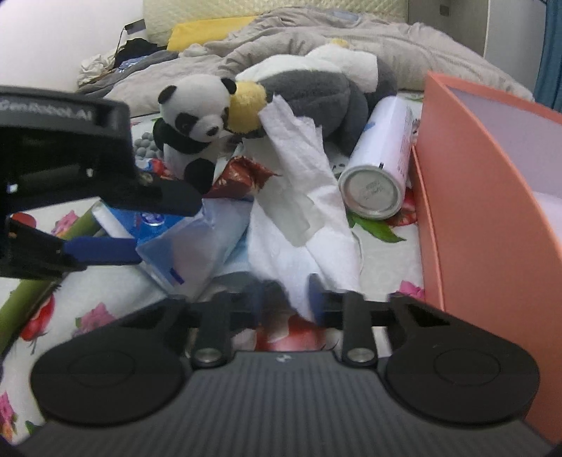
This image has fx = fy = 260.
| distance from camera to the spot at pixel 300,228 (cm) | 20.1 |
| nearest pick (the spot at pixel 448,64, the spot at pixel 262,90) | spot at pixel 262,90 |
| range to the spot at pixel 249,92 (cm) | 20.4 |
| the spot at pixel 337,192 depth value (cm) | 22.2 |
| the spot at pixel 300,228 distance from the spot at pixel 299,318 (cm) | 6.9 |
| depth at the spot at pixel 397,239 (cm) | 21.1 |
